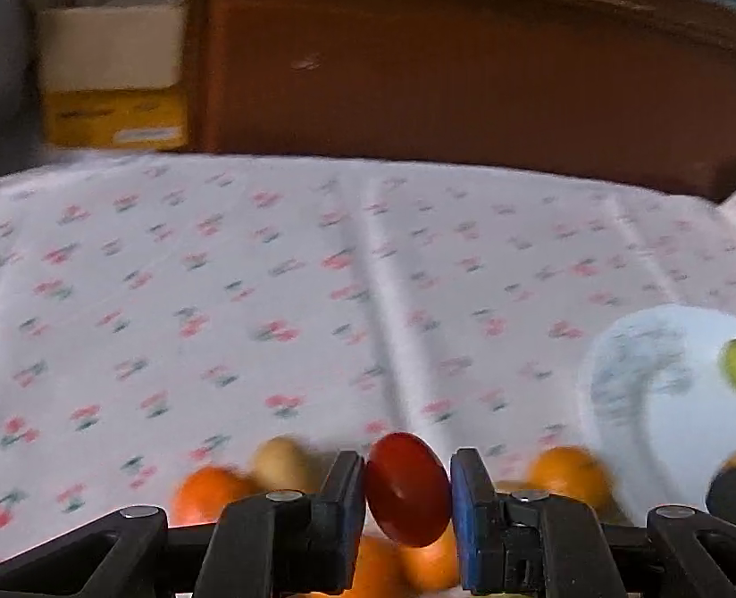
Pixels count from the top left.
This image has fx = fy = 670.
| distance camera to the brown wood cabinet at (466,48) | 40.6 cm |
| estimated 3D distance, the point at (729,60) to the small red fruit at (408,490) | 44.5 cm |
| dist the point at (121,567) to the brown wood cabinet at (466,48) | 39.4 cm |
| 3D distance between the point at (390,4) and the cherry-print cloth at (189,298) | 21.4 cm |
